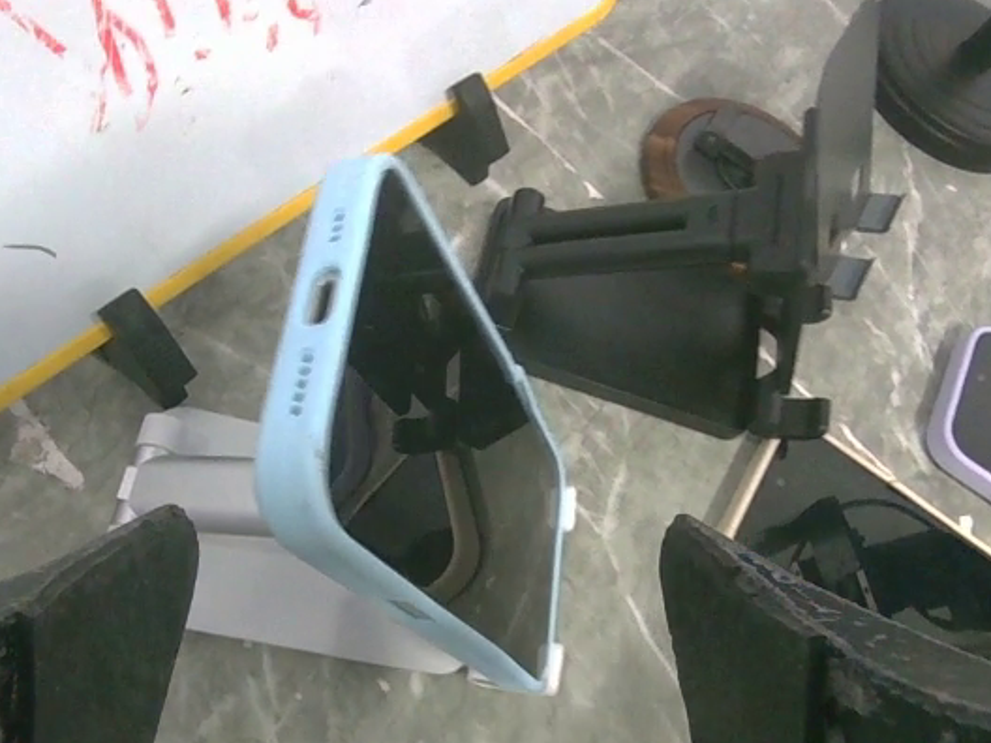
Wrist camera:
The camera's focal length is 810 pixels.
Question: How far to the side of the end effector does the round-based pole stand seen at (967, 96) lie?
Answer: Right: 10.1 inches.

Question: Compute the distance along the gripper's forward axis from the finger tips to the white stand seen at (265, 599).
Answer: 1.3 inches.

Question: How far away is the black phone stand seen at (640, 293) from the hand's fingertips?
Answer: 7.8 inches.

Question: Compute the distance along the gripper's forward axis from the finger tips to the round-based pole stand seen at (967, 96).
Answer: 12.0 inches.

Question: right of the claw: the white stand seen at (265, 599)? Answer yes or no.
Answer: No.

